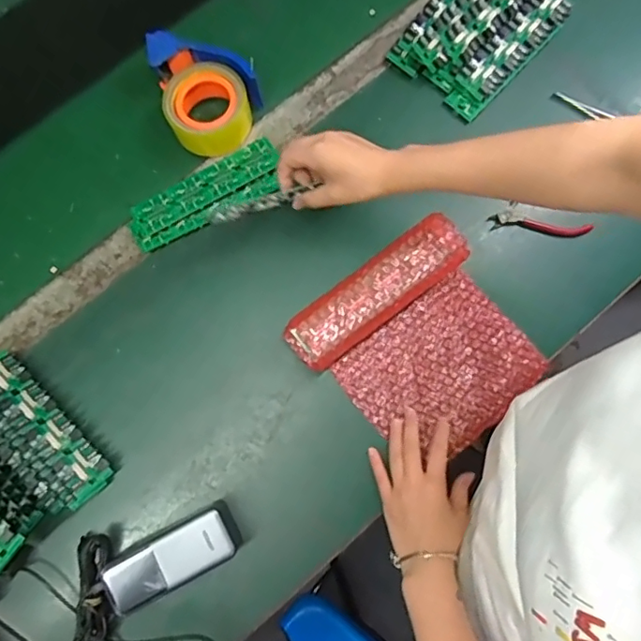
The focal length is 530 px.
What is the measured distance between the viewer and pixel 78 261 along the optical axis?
2.049ft

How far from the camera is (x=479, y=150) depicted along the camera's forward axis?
0.46 m

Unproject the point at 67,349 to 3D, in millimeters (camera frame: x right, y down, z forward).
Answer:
(-287, 32, 603)

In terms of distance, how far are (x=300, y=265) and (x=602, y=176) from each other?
34.2 centimetres

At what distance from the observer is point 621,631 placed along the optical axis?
0.24 metres

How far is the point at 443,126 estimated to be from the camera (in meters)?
0.67

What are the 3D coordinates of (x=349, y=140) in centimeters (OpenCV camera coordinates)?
(2.8, -17.8, 52.6)

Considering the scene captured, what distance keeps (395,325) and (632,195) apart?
284 millimetres

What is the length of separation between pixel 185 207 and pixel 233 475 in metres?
0.31

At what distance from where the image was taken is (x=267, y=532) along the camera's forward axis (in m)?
0.58

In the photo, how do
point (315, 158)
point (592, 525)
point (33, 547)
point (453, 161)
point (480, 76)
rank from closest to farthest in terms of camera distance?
point (592, 525), point (453, 161), point (315, 158), point (33, 547), point (480, 76)

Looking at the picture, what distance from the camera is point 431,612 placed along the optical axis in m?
0.48

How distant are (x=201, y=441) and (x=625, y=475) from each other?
0.44m

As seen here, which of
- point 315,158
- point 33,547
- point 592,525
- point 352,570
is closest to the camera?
point 592,525

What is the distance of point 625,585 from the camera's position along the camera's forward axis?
0.25 metres

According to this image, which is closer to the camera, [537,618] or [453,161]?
[537,618]

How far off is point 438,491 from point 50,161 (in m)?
0.60

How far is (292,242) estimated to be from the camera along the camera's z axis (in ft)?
2.11

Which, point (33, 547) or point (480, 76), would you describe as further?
point (480, 76)

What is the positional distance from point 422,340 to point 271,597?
1.066 ft

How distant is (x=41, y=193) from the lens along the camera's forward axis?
658 mm

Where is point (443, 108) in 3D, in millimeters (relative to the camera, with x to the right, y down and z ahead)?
(153, -264, 663)

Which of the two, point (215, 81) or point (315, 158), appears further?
point (215, 81)
